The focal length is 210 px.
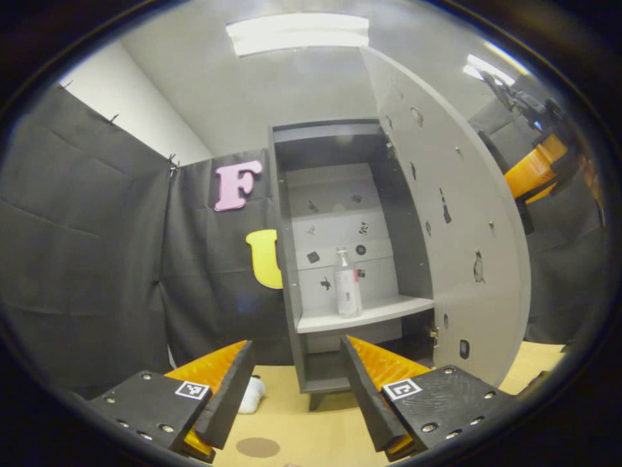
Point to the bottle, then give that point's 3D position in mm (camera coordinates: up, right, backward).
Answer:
[347,285], at (-148, 93, -501)

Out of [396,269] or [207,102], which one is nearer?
[396,269]

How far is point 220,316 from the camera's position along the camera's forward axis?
2.758ft

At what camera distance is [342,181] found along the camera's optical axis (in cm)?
87.8

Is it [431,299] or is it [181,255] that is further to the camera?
[181,255]

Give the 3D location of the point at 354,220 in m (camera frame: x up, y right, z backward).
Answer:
(0.058, 0.176, -0.817)

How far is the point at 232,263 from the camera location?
946 millimetres

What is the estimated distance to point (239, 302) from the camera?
0.868m

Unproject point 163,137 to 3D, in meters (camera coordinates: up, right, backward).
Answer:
(1.189, -1.543, -1.561)

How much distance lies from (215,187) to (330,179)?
0.737 meters

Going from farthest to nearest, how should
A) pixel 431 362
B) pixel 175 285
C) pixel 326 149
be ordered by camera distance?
pixel 175 285 > pixel 326 149 > pixel 431 362

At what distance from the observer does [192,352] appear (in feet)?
2.489

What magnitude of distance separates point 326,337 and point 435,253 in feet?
1.660

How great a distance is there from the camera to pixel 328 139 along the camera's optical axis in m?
0.618

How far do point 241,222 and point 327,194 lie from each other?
49.1 cm

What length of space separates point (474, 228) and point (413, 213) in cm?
28.6

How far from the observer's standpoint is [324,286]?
758 millimetres

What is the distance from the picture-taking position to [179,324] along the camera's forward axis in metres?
0.800
